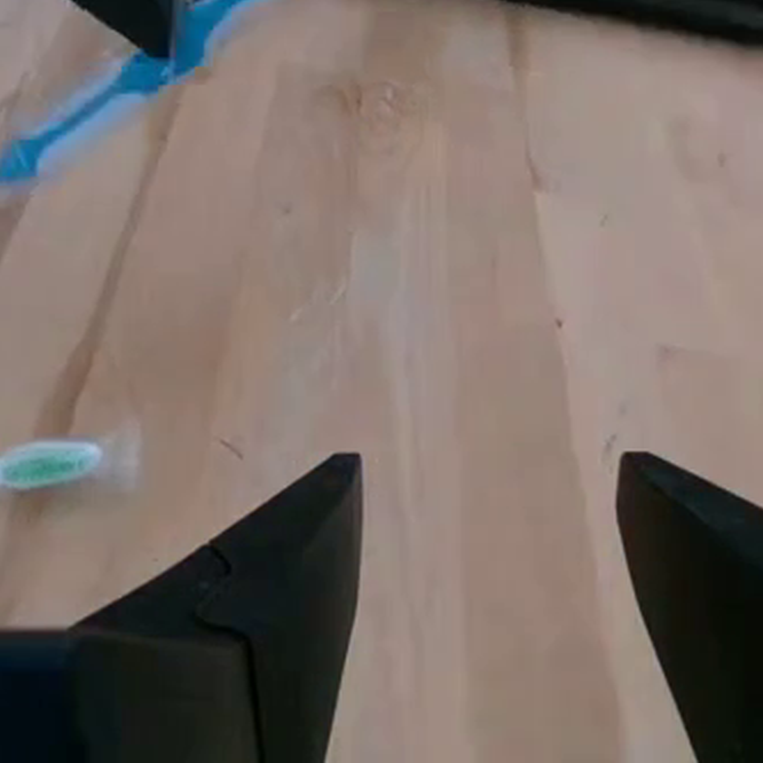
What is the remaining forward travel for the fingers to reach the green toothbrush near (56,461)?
111 mm.
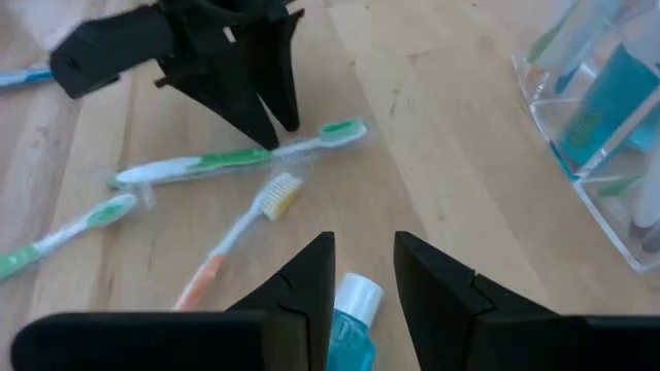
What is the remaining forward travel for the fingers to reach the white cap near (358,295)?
36 mm.
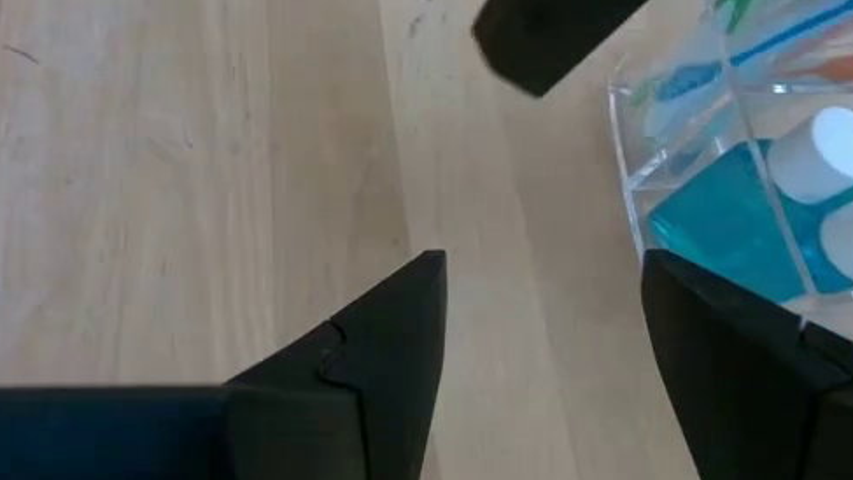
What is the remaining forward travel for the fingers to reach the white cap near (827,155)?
48 mm.
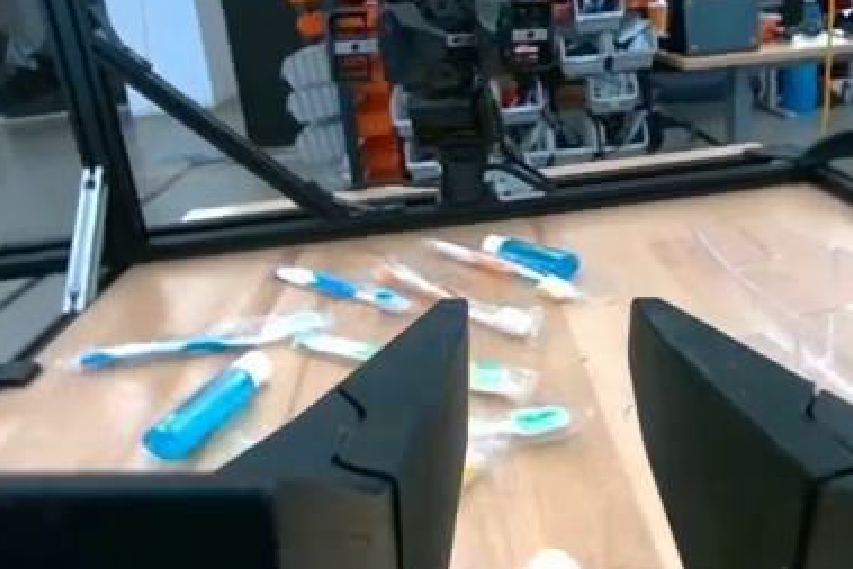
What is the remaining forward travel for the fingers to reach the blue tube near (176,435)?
249 mm.
